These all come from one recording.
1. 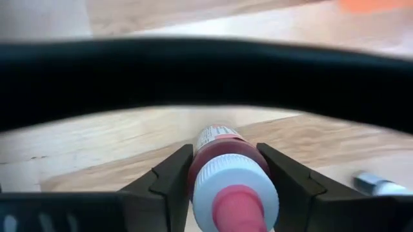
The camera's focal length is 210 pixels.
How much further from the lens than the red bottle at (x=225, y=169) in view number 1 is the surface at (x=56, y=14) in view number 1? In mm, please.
Around 109 mm, I think.

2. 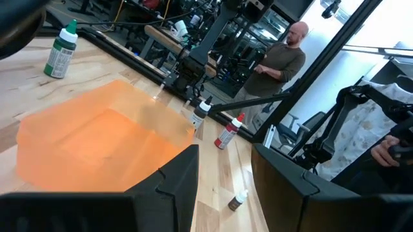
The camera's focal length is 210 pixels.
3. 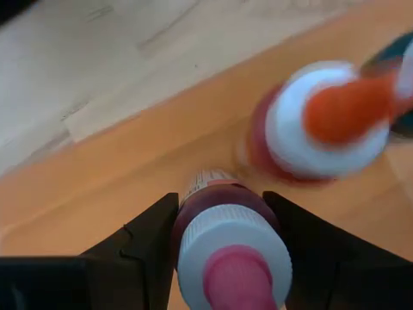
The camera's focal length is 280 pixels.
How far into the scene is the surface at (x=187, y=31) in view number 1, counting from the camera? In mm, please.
Maybe 176 mm.

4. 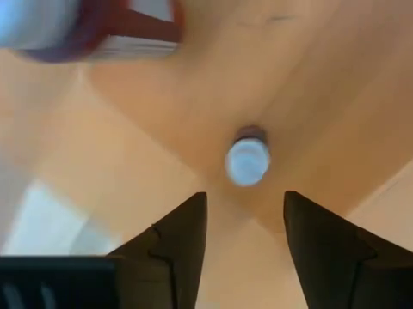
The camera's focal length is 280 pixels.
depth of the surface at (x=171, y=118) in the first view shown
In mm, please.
About 185 mm.

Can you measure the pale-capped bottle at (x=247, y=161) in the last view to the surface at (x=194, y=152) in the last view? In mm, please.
About 55 mm.

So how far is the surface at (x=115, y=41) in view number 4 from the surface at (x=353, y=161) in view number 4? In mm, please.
Close to 128 mm.

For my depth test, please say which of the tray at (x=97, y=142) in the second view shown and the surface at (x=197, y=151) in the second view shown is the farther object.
It's the tray at (x=97, y=142) in the second view shown.

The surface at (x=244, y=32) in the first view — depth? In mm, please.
Roughly 176 mm.

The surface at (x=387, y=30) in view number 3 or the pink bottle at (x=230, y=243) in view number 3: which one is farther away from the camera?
The surface at (x=387, y=30) in view number 3 is further away.

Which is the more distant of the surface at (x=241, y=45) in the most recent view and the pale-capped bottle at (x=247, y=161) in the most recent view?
I think the surface at (x=241, y=45) in the most recent view.

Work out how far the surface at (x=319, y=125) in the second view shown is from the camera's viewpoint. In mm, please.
Close to 2925 mm.

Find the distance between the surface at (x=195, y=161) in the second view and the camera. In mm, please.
The camera is 89 mm from the surface at (x=195, y=161) in the second view.

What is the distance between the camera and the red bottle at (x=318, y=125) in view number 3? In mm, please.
Approximately 74 mm.

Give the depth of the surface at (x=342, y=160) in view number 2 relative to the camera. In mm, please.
Roughly 2386 mm from the viewpoint.

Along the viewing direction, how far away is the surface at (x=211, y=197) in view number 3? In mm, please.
That's 80 mm.

